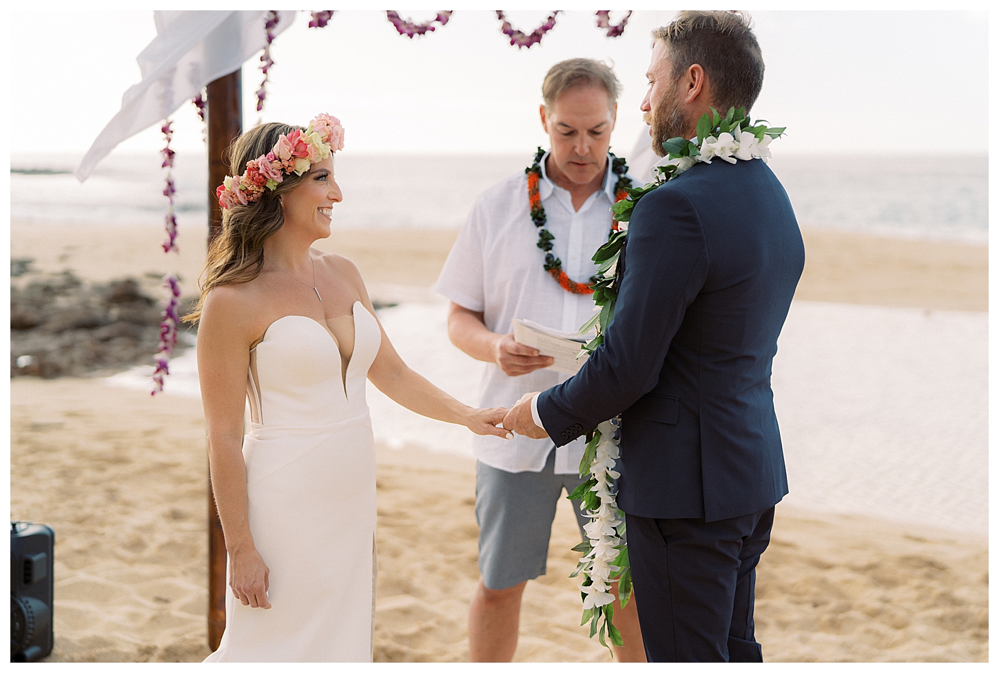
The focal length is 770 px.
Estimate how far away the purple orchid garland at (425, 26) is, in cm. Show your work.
Endpoints: (386, 12), (452, 13)
Physical size ≈ 24.2 cm
Apparent size = √((452 - 386)² + (13 - 12)²) = 66 px
Distance from the camera = focal length · physical size / apparent size = 770 · 24.2 / 66 = 282.3 cm
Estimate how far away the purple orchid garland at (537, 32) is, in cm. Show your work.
Endpoints: (495, 11), (560, 11)
Physical size ≈ 24.6 cm
Apparent size = 560 - 495 = 65 px
Distance from the camera = focal length · physical size / apparent size = 770 · 24.6 / 65 = 291.4 cm
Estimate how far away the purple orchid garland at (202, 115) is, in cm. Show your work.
Endpoints: (198, 93), (205, 142)
Physical size ≈ 18.8 cm
Apparent size = √((205 - 198)² + (142 - 93)²) = 49 px
Distance from the camera = focal length · physical size / apparent size = 770 · 18.8 / 49 = 295.4 cm
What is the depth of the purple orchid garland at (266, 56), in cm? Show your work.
Endpoints: (273, 10), (259, 111)
Physical size ≈ 37.2 cm
Apparent size = √((273 - 259)² + (111 - 10)²) = 102 px
Distance from the camera = focal length · physical size / apparent size = 770 · 37.2 / 102 = 280.8 cm
